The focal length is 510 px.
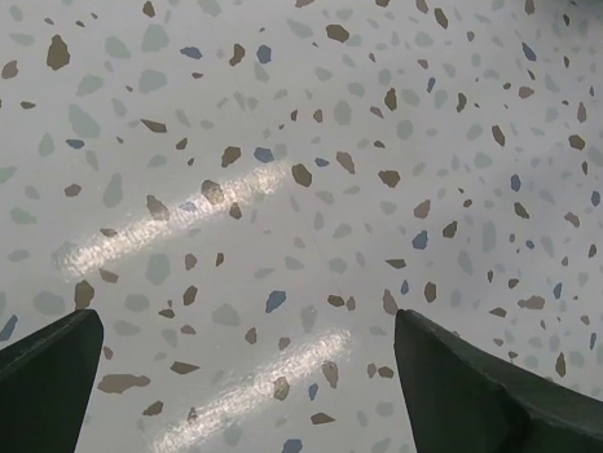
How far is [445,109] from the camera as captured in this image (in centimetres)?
45.1

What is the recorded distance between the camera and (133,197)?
332 mm

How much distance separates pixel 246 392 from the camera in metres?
0.34

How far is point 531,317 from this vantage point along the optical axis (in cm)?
44.6

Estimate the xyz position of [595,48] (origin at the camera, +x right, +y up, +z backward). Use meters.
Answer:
(0.308, 0.187, -0.545)

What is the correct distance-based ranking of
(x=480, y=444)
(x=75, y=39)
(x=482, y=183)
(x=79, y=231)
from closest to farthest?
(x=480, y=444), (x=79, y=231), (x=75, y=39), (x=482, y=183)

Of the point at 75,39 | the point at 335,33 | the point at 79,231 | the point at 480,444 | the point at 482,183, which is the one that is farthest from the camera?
the point at 482,183

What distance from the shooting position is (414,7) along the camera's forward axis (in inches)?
18.06

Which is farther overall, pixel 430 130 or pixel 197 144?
pixel 430 130

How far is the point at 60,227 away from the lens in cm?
31.1

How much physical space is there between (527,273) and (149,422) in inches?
13.30

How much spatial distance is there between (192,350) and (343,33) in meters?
0.28

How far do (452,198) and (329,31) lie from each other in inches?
6.81

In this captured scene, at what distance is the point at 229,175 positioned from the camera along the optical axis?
362mm

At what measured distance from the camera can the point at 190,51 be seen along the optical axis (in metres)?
0.37

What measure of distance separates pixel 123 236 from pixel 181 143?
7.7 cm

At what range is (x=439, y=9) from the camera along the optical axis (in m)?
0.47

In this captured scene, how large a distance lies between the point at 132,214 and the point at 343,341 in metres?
0.18

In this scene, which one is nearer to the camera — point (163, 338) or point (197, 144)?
point (163, 338)

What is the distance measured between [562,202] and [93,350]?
465 mm

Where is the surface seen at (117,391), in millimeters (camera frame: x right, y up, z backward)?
(-115, -103, -307)

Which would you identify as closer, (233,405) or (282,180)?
(233,405)

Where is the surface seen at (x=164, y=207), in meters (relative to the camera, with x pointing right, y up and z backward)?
(-0.093, 0.013, -0.339)
